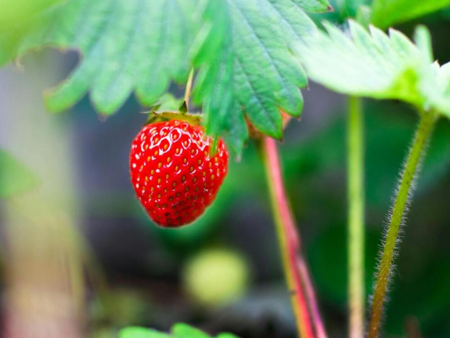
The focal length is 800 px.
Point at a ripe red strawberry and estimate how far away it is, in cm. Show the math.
Position in the image: (176, 171)
Edges: (172, 120), (180, 225)
Size in the image = √((180 − 172)² + (225 − 120)²) = 105 px
Actual size ≈ 2.3 cm
Depth = focal length × actual size / size in the image = 800 × 2.3 / 105 = 17.5 cm
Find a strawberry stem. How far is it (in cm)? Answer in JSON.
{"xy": [293, 259], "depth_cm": 20.2}
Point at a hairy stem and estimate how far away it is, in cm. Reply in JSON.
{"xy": [355, 225], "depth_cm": 21.2}
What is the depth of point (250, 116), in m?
0.161
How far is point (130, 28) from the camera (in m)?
0.160
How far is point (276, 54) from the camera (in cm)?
16.1
